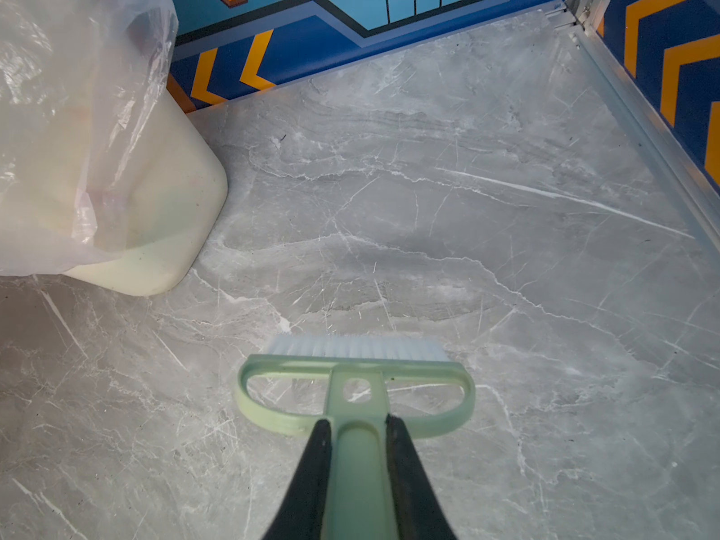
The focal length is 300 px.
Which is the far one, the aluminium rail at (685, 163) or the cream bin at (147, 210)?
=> The aluminium rail
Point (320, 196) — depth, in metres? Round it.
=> 0.35 m
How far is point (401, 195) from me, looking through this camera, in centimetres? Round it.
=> 33 cm
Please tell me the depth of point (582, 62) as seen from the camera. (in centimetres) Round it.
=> 35 cm
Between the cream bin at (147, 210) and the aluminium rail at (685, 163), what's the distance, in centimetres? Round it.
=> 56 cm
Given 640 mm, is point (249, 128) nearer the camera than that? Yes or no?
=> Yes
